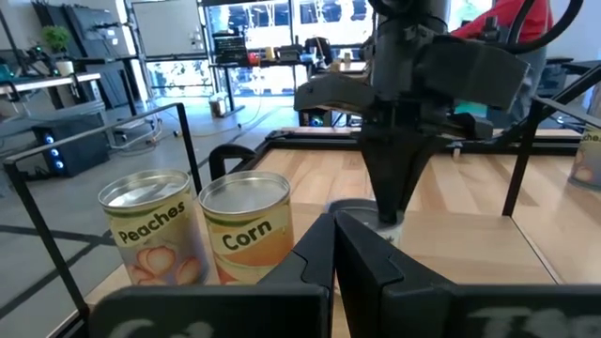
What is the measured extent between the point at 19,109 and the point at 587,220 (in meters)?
4.060

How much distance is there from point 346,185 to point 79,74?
3.607 m

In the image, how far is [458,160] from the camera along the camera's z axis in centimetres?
61.7

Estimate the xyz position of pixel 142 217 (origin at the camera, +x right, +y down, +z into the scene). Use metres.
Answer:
(-0.119, 0.034, 0.224)

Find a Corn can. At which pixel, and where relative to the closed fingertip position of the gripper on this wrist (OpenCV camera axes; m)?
(246,228), offset (-0.049, 0.019, 0.097)

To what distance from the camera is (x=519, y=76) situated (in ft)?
0.635

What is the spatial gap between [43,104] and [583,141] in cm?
419.3

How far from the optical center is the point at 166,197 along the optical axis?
23.1 cm

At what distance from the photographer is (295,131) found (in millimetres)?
790

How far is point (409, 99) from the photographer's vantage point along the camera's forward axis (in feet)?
0.740

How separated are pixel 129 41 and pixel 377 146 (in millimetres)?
4833

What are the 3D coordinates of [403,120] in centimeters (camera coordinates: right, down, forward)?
(7.6, -3.9, 23.0)

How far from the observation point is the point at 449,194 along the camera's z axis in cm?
49.2

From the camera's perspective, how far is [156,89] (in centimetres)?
422.0

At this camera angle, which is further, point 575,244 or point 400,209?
point 575,244

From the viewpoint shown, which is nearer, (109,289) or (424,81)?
(424,81)

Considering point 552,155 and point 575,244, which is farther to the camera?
point 552,155

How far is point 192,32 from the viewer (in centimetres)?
393.8
